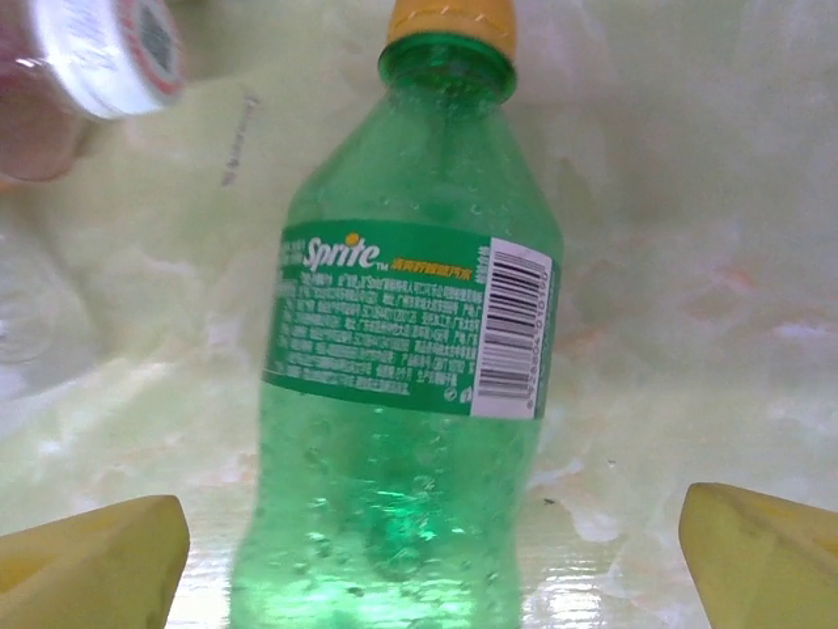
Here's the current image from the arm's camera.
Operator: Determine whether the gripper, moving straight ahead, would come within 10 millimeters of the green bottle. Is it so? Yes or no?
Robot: No.
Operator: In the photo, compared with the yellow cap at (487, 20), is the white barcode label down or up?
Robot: Down.
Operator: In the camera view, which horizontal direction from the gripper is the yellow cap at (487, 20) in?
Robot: Right.
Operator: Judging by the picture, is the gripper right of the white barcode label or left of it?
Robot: Left.
